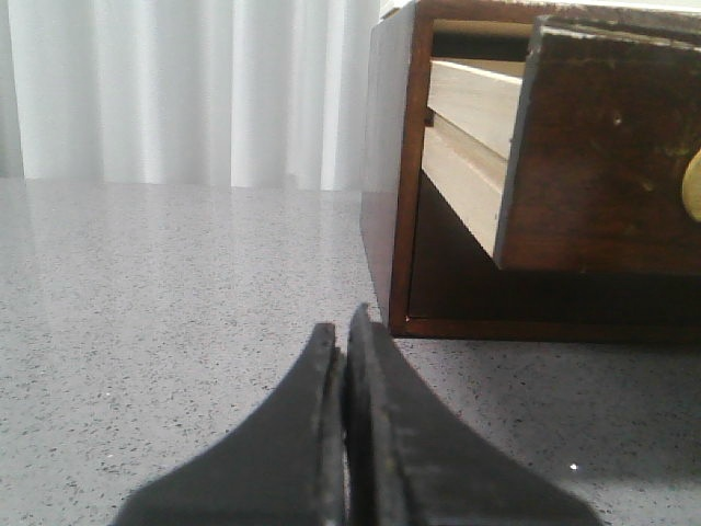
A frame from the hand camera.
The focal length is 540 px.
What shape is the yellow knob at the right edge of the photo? Round
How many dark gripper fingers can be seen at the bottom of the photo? Two
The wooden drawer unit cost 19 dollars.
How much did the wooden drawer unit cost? The wooden drawer unit cost 19 dollars.
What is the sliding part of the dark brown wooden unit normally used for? Storing things
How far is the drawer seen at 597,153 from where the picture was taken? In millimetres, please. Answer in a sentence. I'd estimate 171 mm.
